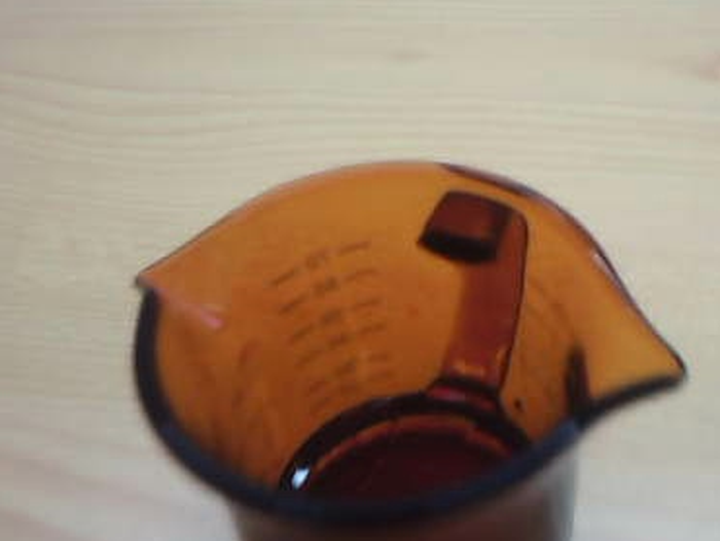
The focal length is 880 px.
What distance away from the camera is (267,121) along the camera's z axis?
0.257 metres

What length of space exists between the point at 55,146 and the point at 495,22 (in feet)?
0.456

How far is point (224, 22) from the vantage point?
0.306 metres

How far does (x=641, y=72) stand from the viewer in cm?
25.4

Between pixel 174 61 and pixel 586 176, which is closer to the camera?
pixel 586 176

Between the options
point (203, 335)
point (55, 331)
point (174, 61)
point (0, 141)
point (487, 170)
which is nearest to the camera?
point (203, 335)

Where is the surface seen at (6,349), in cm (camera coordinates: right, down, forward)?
(-7.5, 1.7, 20.0)

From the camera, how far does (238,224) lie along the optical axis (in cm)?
12.2

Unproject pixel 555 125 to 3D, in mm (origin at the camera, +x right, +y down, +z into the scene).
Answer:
(54, -40, 239)

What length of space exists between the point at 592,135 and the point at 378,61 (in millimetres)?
76

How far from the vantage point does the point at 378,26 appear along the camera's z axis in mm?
292

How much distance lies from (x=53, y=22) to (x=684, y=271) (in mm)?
234

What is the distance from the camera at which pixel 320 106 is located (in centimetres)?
26.0

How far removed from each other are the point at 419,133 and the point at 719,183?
0.266 feet

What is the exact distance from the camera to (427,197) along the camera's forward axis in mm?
128

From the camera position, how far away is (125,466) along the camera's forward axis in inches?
6.80

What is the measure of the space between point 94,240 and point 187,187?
0.027m

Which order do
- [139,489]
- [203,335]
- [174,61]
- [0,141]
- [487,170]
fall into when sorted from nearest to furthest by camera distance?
1. [203,335]
2. [139,489]
3. [487,170]
4. [0,141]
5. [174,61]

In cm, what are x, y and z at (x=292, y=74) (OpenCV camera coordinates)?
(-2.0, -6.0, 27.5)

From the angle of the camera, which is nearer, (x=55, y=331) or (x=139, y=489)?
(x=139, y=489)

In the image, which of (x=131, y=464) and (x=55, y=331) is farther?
(x=55, y=331)

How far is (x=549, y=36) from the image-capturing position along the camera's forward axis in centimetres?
27.5

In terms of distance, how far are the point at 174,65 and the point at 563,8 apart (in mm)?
127
